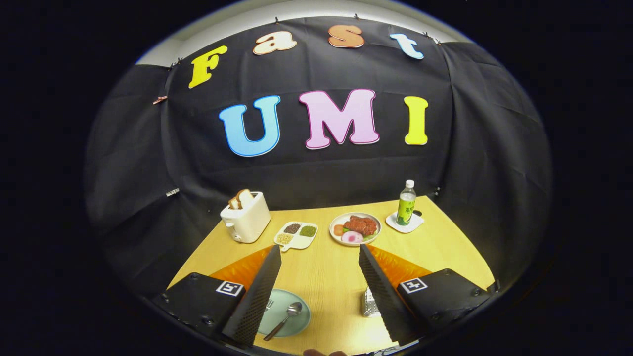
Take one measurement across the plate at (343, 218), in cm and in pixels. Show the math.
Actual size ≈ 20.8 cm
Edge pixels: (329, 228), (381, 228)
Size in the image = 381 - 329 = 52 px
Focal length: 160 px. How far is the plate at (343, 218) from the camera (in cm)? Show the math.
Distance from the camera = focal length · actual size / size in the image = 160 · 20.8 / 52 = 64.0 cm
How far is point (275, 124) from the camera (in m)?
0.675
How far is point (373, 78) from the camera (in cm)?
56.5
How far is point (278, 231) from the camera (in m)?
0.678
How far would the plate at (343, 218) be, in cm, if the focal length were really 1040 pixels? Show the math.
Distance from the camera = focal length · actual size / size in the image = 1040 · 20.8 / 52 = 416.0 cm
